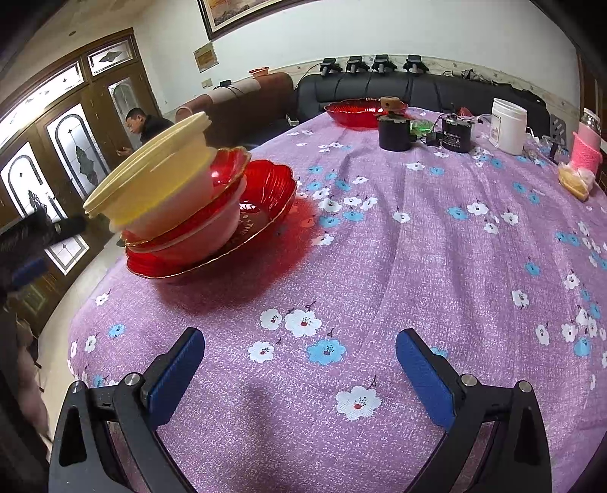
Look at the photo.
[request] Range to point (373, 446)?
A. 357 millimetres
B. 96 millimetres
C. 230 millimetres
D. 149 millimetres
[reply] B.
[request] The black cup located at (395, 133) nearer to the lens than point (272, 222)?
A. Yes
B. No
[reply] B.
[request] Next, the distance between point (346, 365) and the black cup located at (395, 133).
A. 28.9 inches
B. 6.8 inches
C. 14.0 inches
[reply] C.
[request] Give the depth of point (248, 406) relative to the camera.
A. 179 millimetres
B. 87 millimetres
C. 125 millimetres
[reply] C.
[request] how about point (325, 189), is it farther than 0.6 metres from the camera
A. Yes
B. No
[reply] B.
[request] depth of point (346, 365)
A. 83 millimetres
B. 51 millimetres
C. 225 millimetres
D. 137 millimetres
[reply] D.
